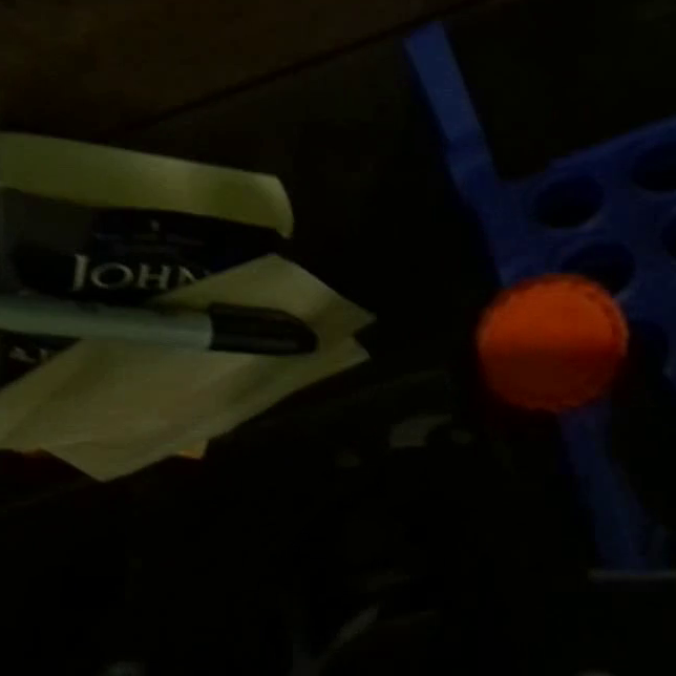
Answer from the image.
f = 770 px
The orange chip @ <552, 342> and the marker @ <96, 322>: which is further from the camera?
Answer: the marker
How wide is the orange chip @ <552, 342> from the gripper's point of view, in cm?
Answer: approximately 3.1cm
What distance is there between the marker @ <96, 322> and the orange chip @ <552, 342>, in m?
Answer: approximately 0.213m
